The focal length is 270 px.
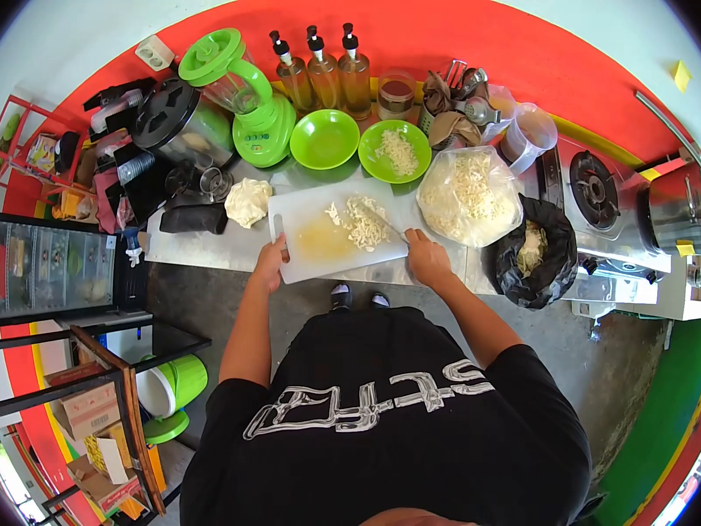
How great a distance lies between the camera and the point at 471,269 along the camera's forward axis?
0.620 m

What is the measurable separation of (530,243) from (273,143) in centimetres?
69.5

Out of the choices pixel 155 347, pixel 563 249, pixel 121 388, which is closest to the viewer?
pixel 563 249

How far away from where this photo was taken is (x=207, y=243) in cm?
69.4

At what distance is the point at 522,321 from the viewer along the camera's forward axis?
129.2 cm

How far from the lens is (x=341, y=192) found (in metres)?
0.627

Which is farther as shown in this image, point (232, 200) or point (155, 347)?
point (155, 347)

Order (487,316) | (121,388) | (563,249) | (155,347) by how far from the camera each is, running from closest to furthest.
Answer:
(487,316) < (563,249) < (121,388) < (155,347)

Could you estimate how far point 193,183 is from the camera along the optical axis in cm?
62.3

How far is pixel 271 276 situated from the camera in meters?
0.546

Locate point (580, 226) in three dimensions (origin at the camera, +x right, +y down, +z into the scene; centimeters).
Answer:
(59.1, -9.5, 49.9)

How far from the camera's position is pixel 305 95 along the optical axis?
0.570 meters

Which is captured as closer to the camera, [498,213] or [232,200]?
[498,213]

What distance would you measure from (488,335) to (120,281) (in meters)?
1.913

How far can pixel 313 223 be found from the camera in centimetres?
60.9

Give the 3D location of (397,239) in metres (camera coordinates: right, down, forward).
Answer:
(0.112, -0.057, 0.630)

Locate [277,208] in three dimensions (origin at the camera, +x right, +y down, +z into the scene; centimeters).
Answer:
(-17.1, -12.8, 60.8)

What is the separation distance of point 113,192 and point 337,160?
0.659 meters

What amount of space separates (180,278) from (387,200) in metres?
1.441

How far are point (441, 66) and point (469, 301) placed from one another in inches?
20.28

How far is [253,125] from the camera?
1.906 ft

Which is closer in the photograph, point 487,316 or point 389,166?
point 487,316

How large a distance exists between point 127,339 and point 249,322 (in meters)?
1.530
